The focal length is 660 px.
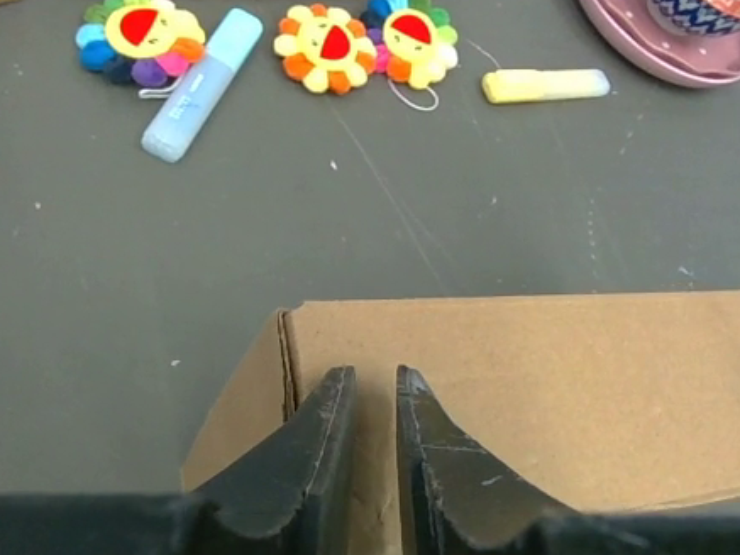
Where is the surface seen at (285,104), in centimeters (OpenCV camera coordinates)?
(-5.3, -10.9, 41.9)

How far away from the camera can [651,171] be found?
1.720 ft

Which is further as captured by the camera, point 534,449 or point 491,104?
point 491,104

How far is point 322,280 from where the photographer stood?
375 mm

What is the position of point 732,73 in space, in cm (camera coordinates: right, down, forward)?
(31.3, -17.6, 57.3)

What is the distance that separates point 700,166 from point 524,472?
1.579 feet

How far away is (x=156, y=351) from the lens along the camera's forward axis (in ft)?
1.062

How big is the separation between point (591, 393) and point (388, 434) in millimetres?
62

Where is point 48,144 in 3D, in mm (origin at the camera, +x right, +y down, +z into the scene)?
(-170, -70, 350)

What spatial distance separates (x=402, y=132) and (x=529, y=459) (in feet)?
1.046

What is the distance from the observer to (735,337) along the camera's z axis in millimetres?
206

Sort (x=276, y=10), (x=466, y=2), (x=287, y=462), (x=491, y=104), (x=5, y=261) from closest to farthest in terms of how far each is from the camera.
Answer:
(x=287, y=462) → (x=5, y=261) → (x=276, y=10) → (x=491, y=104) → (x=466, y=2)

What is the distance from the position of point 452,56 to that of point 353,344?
36.1cm

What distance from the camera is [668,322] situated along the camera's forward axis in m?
0.199

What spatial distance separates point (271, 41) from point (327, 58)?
0.042 meters

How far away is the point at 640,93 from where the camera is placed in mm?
563

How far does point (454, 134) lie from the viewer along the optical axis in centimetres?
46.1

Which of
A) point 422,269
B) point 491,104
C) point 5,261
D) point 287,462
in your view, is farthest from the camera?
point 491,104

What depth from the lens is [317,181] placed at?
0.402 metres

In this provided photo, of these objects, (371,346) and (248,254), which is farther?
(248,254)

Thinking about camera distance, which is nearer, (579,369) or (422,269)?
(579,369)

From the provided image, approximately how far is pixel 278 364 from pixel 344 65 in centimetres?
31.5

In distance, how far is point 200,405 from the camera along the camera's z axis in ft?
1.050
